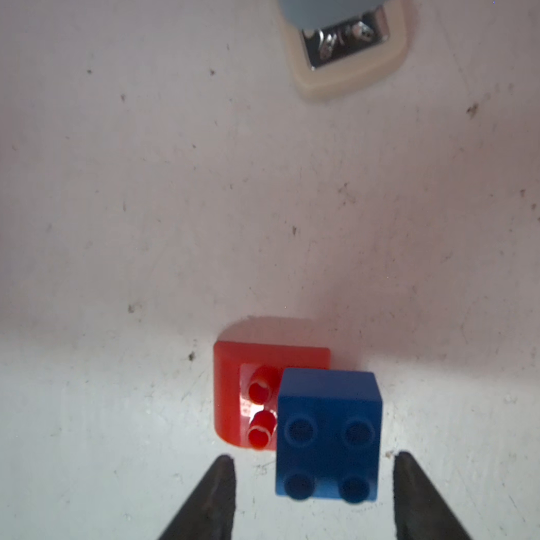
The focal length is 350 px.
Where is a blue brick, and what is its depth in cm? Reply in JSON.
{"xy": [328, 434], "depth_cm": 10.2}
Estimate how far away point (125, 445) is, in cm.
15.4
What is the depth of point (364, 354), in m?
0.140
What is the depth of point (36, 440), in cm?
15.7
